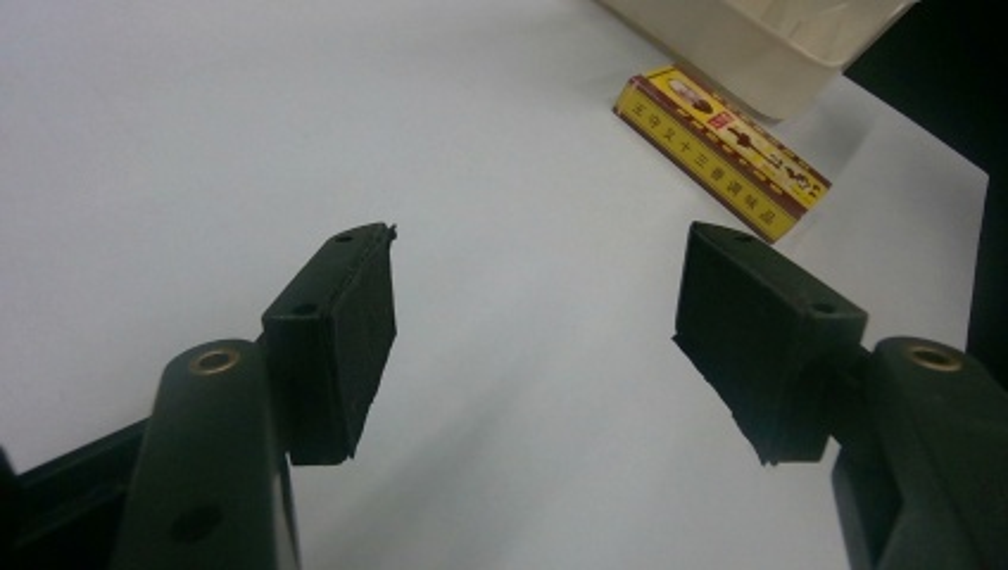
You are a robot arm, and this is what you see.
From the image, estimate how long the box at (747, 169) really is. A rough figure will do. 116 mm.
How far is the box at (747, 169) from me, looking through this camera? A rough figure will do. 272 mm.
